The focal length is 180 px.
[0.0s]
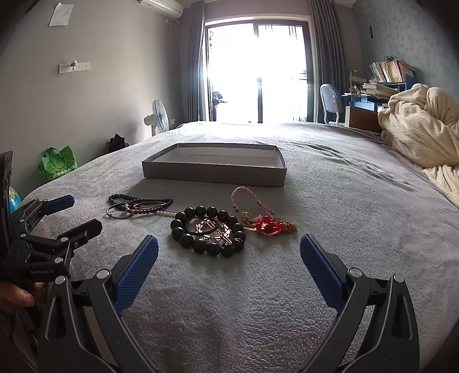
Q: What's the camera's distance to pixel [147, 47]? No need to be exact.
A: About 1.6 meters
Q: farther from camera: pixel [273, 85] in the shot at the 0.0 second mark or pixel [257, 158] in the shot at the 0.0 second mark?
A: Pixel [273, 85] in the shot at the 0.0 second mark
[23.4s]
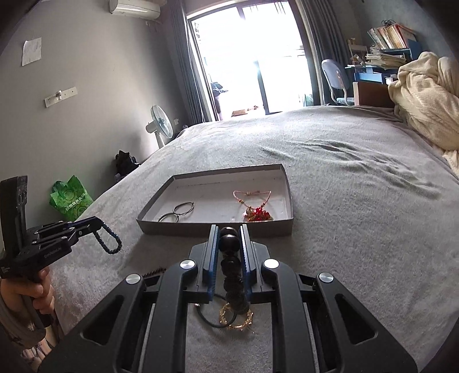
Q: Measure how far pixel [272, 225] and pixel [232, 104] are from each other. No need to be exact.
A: About 3.1 meters
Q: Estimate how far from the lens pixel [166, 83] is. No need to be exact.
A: About 2.1 meters
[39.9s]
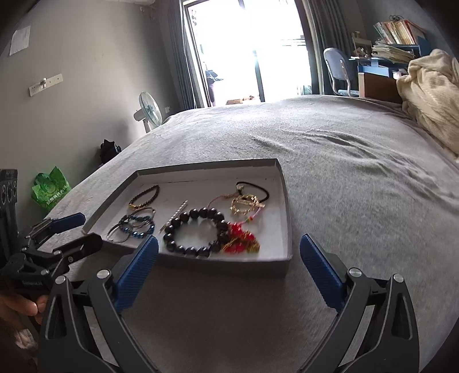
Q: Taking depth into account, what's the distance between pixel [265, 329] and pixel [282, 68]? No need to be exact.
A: About 2.7 meters
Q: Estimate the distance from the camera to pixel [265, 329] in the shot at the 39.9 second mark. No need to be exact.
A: About 0.1 meters
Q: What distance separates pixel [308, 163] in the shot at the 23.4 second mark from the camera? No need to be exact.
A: About 0.4 meters
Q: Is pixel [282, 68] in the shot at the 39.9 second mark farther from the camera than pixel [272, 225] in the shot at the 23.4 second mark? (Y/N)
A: Y
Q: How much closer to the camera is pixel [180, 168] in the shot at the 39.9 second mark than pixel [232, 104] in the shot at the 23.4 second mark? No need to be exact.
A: 2.6 meters
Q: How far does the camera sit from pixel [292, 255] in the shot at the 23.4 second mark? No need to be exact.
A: About 0.2 meters
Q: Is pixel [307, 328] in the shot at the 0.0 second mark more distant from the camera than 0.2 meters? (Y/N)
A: N
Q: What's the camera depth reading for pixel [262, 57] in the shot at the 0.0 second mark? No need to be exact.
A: About 2.2 meters
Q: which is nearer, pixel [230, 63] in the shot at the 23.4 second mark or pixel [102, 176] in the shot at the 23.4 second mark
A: Pixel [102, 176] in the shot at the 23.4 second mark
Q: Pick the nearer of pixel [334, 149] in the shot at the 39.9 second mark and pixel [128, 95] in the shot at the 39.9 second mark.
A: Pixel [334, 149] in the shot at the 39.9 second mark
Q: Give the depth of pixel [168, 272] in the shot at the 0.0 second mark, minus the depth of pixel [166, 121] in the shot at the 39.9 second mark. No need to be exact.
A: -0.8 meters
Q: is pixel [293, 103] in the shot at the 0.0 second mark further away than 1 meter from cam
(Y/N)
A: Y
